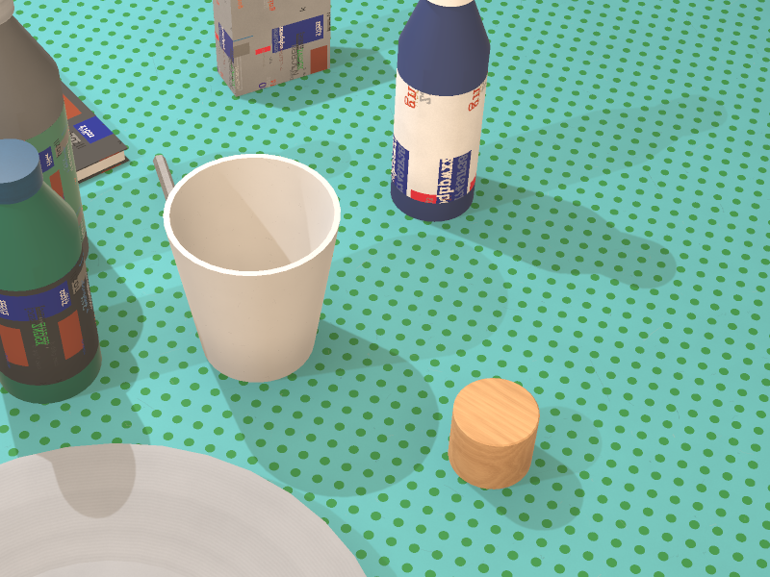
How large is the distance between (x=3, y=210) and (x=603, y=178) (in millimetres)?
375

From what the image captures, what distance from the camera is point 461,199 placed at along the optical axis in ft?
2.630

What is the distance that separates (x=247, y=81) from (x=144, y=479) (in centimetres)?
31.2

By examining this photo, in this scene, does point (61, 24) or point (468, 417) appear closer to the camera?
point (468, 417)

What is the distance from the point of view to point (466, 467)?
673mm

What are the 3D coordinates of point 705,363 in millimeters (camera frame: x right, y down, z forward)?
(172, 41, 739)

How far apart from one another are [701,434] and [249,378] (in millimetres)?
235

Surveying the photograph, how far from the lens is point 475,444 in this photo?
2.151ft

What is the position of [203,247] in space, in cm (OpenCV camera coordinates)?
(-9.4, -2.1, 71.5)

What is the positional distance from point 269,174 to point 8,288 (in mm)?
145

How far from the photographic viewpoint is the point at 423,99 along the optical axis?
2.436 feet

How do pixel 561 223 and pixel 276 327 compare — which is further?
pixel 561 223

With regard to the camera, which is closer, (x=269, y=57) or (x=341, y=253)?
(x=341, y=253)

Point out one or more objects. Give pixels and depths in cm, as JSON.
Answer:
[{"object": "cylinder", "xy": [493, 433], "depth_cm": 65.6}]

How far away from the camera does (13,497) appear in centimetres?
64.7

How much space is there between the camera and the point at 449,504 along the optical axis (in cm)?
67.1

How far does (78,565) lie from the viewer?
63.6 cm

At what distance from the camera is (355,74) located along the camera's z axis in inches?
35.39
